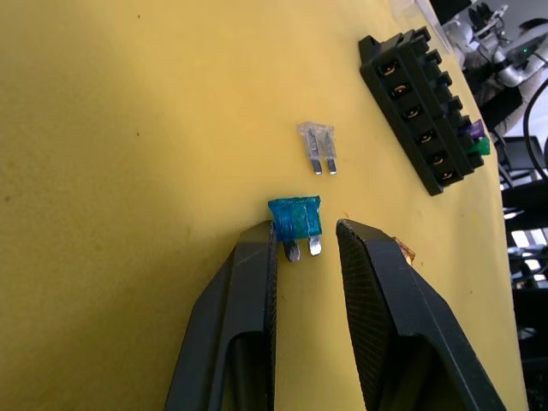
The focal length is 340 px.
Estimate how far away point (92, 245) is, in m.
0.066
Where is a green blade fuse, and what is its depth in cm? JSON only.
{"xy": [297, 213], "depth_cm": 10.1}
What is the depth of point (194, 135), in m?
0.092
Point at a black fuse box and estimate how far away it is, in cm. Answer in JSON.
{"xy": [408, 85], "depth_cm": 18.8}
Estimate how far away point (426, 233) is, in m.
0.187
